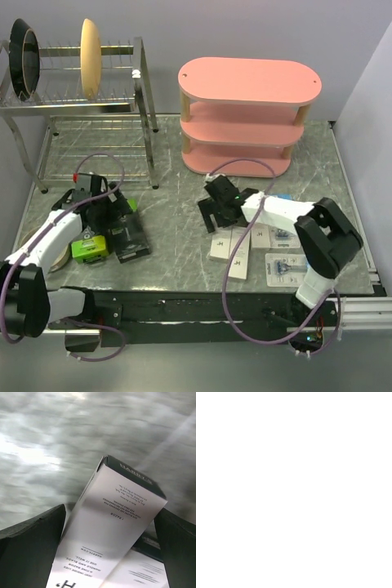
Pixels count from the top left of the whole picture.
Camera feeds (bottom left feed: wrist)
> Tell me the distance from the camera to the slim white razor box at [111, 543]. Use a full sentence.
The range from the camera to the slim white razor box at [111, 543] is 13.2 cm.
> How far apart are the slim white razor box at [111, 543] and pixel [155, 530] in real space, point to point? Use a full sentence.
The vector from the slim white razor box at [111, 543] to pixel [155, 530] has a length of 6.3 cm.
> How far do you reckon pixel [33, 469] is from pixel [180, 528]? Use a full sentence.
The distance of pixel [33, 469] from pixel [180, 528] is about 12.9 cm.
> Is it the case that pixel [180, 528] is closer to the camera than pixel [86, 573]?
yes
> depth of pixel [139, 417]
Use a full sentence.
Relative to the camera, pixel [139, 417] sits at a depth of 12.9 cm.
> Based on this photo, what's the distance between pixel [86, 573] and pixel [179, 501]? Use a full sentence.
Going straight from pixel [86, 573] to pixel [179, 501] covers 11.2 cm.
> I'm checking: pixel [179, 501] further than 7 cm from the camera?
yes
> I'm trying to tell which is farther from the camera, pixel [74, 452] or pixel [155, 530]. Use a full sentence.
Looking at pixel [74, 452] and pixel [155, 530], the one further back is pixel [155, 530].
